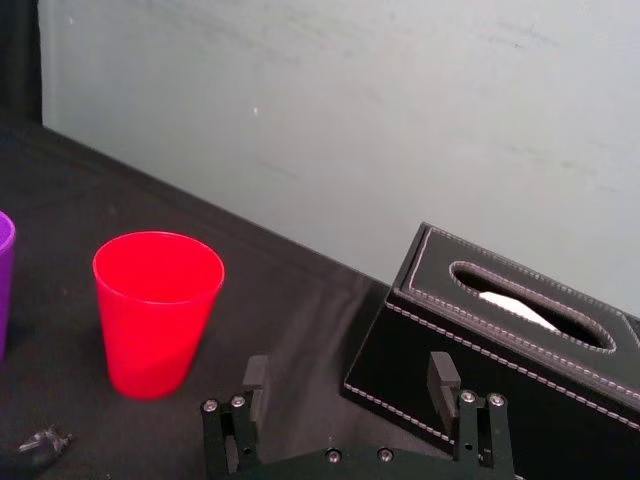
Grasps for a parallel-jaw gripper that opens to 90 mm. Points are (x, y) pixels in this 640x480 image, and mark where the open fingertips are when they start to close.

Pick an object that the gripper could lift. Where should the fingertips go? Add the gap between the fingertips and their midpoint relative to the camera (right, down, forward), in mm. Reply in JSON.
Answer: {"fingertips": [[69, 299], [234, 311]], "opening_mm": 85, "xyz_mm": [-92, 33, 217]}

